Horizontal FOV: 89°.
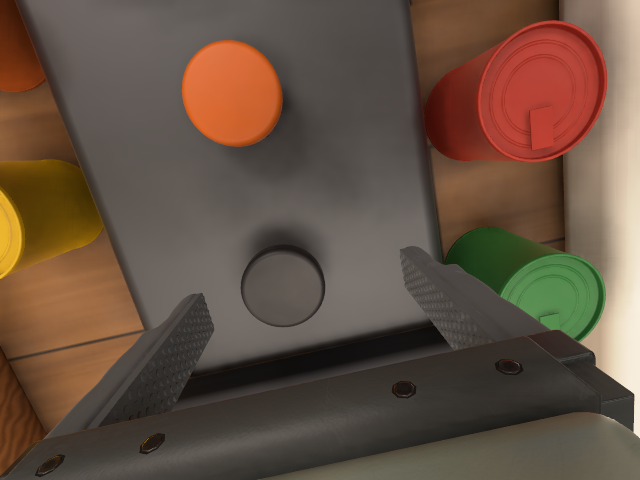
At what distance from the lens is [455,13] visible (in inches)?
10.24

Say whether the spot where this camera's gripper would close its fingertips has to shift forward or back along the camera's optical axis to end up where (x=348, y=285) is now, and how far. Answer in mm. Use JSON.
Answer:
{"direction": "forward", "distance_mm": 81}

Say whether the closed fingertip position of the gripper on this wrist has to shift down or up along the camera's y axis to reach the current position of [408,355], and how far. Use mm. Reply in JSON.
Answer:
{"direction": "down", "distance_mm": 61}

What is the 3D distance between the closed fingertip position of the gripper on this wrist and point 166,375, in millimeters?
80

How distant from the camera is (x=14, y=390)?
0.313 m

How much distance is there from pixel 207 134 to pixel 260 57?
0.181 ft

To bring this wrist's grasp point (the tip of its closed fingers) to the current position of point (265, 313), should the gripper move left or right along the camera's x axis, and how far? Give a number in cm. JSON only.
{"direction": "left", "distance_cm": 3.0}

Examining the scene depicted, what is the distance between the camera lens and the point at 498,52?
186 millimetres

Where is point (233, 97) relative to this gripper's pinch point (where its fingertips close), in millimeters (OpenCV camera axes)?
(-44, -114, 13)

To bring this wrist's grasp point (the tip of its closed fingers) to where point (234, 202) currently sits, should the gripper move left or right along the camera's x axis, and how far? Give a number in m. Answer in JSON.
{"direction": "left", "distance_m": 0.056}

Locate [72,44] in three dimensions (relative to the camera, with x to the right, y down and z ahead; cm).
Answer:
(-16.3, -12.8, 21.4)

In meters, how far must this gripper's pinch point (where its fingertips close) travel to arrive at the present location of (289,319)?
0.059

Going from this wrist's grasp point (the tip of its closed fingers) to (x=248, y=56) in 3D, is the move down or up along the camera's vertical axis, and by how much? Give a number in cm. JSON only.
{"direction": "up", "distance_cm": 13.6}

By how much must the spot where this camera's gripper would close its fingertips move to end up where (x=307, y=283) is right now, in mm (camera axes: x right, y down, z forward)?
(0, 2, 44)

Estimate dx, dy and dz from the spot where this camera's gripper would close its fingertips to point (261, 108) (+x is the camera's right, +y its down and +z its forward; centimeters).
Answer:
(-2.7, -10.8, 1.5)

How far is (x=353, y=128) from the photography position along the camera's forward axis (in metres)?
0.235

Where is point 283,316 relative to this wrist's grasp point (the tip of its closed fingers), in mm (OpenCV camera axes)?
(-18, 26, 49)

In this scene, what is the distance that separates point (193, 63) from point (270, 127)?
56 millimetres

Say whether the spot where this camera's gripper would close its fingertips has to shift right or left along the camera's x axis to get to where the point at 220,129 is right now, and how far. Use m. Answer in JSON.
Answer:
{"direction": "left", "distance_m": 0.053}

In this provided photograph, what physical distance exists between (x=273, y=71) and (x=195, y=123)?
0.186ft
